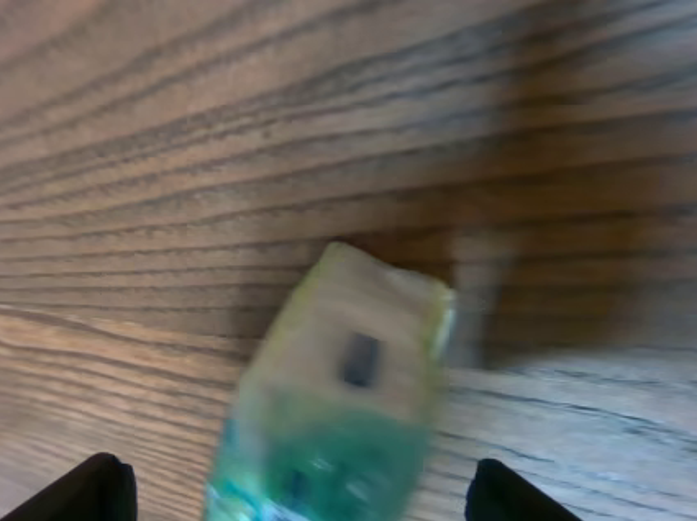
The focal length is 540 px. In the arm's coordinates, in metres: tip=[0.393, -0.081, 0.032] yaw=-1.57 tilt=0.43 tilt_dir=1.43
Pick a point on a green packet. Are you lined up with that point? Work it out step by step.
Green packet: at (325, 434)
Going straight down, the gripper lands at: (288, 484)
Error right in the image ≈ 0.005 m
Error up in the image ≈ 0.010 m
Image right, in the arm's axes = (cos(yaw), sin(yaw)) = (cos(-1.57), sin(-1.57)) = (0.001, -1.000)
Image up, in the arm's axes = (-sin(yaw), cos(yaw)) = (1.000, 0.001)
Move = error right * image right + error up * image up = 0.005 * (0.001, -1.000) + 0.010 * (1.000, 0.001) = (0.010, -0.005) m
New position = tip + move = (0.393, -0.081) + (0.010, -0.005) = (0.403, -0.086) m
Length of the move = sqrt(0.010^2 + (-0.005)^2) = 0.011 m
Lined up (within 0.02 m)? 0.011 < 0.02, so yes
